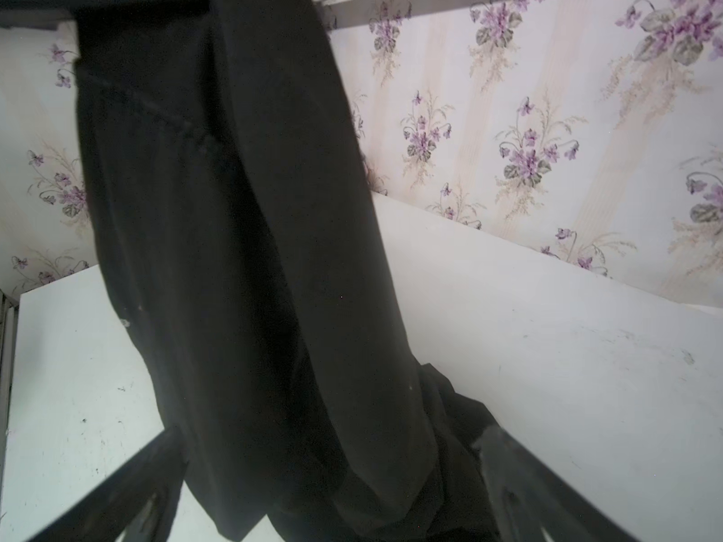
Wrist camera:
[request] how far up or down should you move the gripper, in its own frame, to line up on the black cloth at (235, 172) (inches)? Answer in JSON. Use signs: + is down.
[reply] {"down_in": -2.8}
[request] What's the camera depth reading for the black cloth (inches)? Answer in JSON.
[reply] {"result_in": 3.7}
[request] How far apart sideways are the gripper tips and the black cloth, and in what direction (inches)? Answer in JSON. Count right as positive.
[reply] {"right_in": -1.1}
